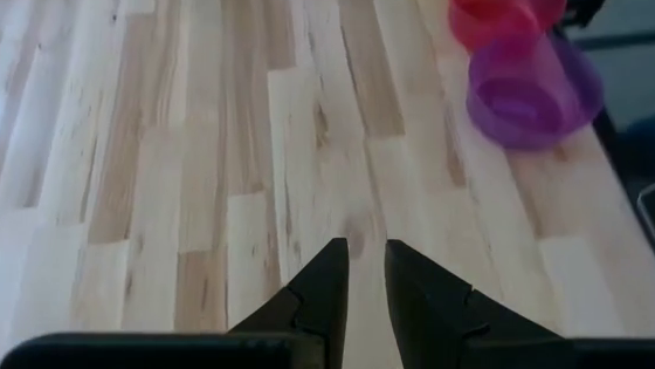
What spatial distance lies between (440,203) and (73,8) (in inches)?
19.98

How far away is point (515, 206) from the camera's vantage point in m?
0.335

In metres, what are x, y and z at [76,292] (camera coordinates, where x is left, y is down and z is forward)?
(0.214, 0.092, 0.321)

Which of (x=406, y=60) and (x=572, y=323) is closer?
(x=572, y=323)

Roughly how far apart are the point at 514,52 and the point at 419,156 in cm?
14.4

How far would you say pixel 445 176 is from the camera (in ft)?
1.156

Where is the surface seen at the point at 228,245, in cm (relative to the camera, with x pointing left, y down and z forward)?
(8.7, 5.4, 33.4)

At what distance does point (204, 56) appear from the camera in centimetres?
43.8

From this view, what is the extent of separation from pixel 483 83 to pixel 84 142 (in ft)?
1.361

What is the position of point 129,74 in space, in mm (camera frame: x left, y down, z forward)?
(223, -123, 431)

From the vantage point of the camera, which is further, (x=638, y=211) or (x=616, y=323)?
(x=638, y=211)

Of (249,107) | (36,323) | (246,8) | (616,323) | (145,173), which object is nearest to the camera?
(616,323)

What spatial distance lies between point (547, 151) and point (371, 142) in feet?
0.554

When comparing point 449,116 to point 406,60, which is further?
point 406,60

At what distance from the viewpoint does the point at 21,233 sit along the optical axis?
13.71 inches

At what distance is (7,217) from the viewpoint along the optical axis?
14.04 inches

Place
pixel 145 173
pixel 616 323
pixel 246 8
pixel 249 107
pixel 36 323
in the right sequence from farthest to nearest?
pixel 246 8, pixel 249 107, pixel 145 173, pixel 36 323, pixel 616 323

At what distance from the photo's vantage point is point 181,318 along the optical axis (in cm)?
30.7

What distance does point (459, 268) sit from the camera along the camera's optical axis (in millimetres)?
313

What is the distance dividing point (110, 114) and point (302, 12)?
0.246 metres

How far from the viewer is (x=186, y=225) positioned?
34.4 centimetres

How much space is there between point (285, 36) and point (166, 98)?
15.1 centimetres

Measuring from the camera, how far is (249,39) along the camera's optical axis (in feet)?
1.466
